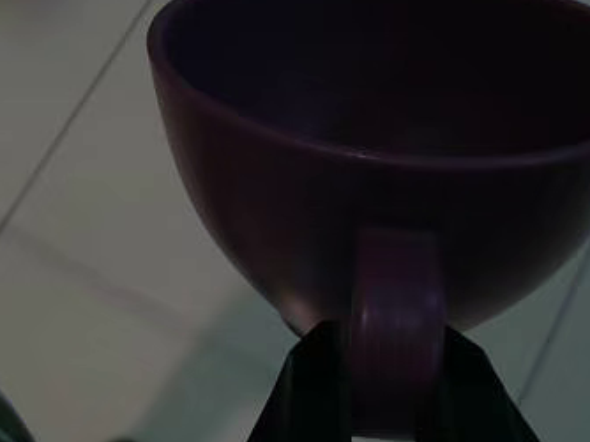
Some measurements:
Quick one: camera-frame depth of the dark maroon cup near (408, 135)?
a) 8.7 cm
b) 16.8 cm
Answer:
b
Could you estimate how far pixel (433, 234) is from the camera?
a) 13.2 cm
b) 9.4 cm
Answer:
b
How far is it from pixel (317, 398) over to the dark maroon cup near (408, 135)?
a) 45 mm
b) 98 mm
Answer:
b
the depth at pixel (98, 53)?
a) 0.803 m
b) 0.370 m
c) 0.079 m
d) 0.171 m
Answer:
a
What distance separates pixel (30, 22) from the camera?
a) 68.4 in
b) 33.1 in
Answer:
b
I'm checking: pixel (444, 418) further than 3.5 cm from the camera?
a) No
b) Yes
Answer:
b
